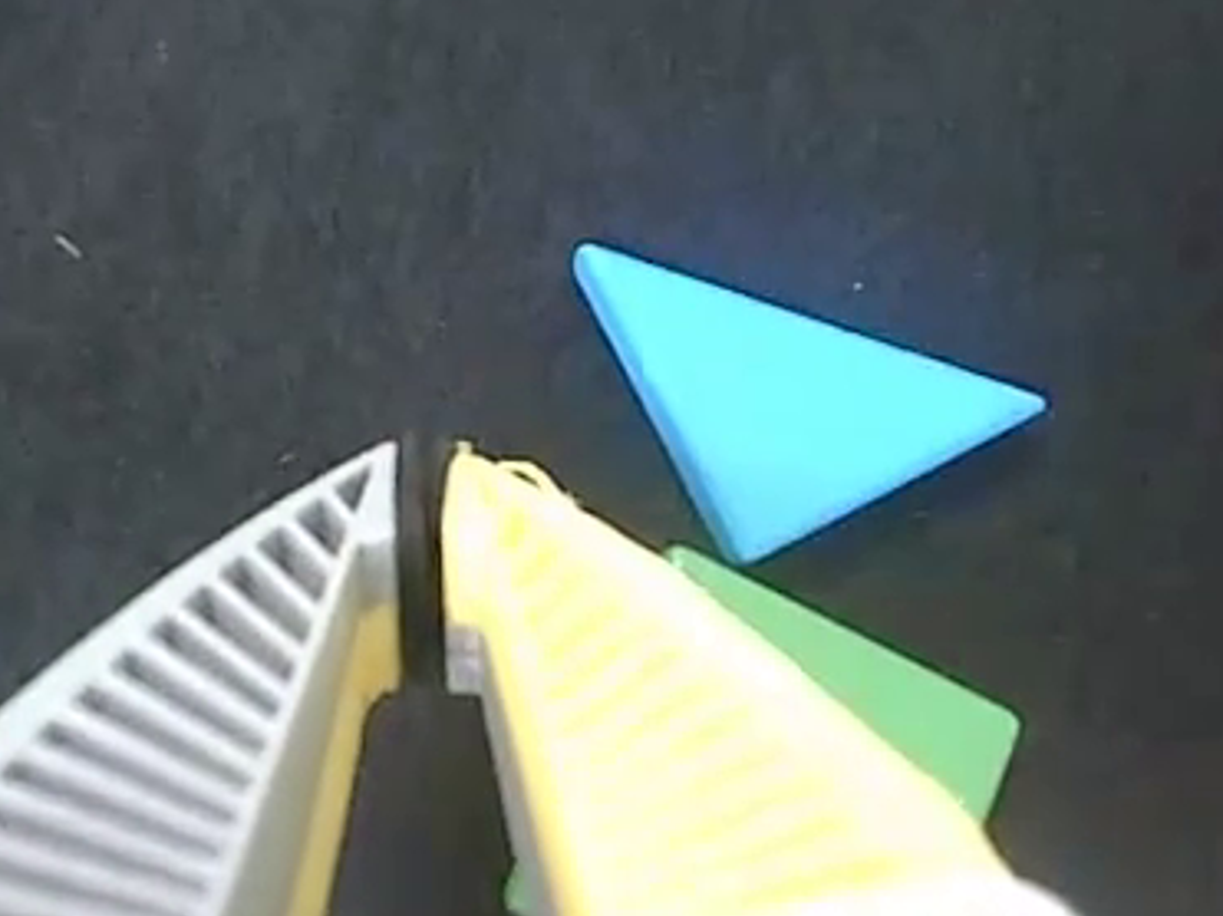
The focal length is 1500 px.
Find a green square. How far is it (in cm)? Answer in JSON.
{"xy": [957, 736], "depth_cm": 13.7}
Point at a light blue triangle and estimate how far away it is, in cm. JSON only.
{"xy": [789, 416], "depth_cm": 14.1}
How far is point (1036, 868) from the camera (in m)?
0.137
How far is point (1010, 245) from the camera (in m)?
0.152
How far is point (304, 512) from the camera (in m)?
0.119
